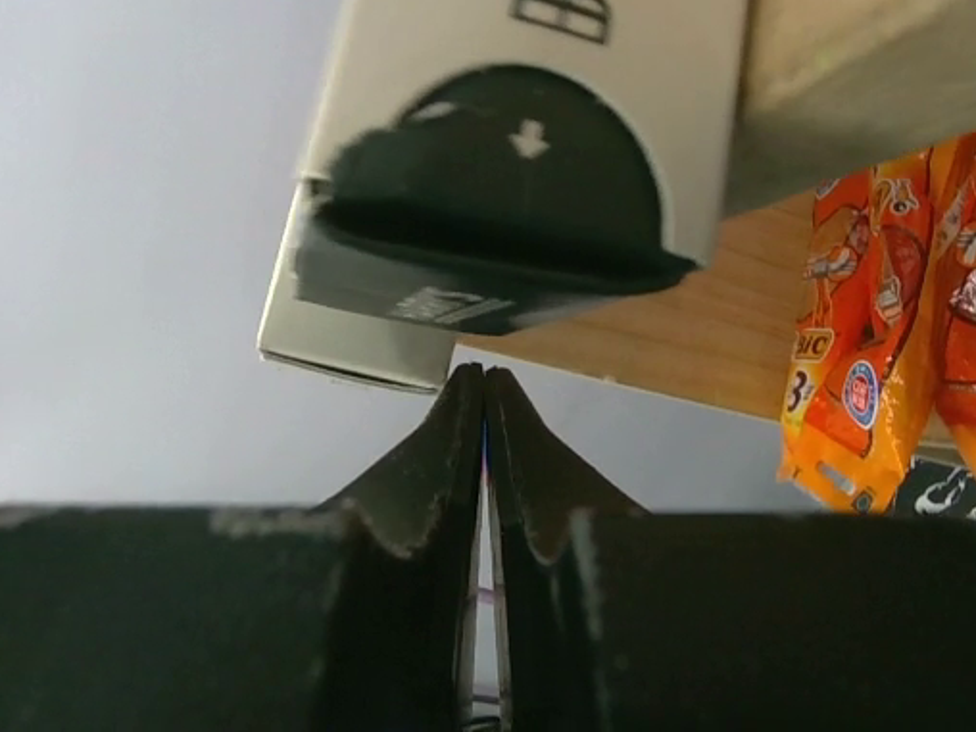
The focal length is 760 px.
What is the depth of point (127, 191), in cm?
53.7
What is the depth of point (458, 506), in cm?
7.8
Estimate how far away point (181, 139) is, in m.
0.52
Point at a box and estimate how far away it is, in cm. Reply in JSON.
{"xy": [515, 160], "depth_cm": 5.6}
